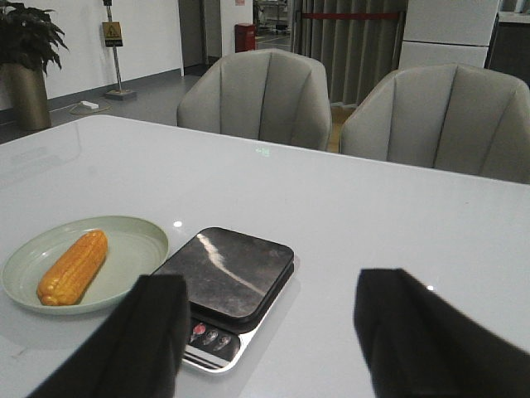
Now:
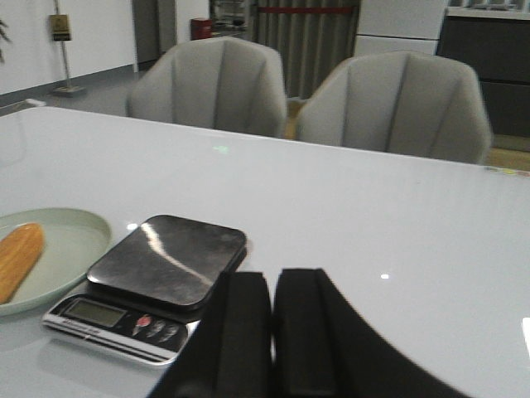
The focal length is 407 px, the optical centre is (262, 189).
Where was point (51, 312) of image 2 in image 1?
hidden
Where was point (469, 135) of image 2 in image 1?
[520, 152]
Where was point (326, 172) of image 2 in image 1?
[371, 188]
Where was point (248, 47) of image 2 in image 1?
[293, 59]
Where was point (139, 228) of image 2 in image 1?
[193, 239]
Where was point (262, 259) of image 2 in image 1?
[309, 274]
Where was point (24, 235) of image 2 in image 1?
[91, 242]
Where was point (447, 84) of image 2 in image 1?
[499, 98]
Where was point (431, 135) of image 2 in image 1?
[481, 150]
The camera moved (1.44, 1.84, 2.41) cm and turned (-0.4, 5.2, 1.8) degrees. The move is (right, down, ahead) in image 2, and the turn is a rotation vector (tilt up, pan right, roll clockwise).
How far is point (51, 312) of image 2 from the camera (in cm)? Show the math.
In image 1: hidden, so can't triangulate
Depth ≈ 39.5 cm
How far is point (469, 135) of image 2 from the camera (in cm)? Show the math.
In image 1: (520, 152)
Lens distortion: small
With the camera's turn undone = (520, 152) rotated by (0.4, -5.2, -1.8) degrees = (470, 144)
Disparity in y = 144 - 135 = 9 px, too small to triangulate
Depth ≈ 97.5 cm
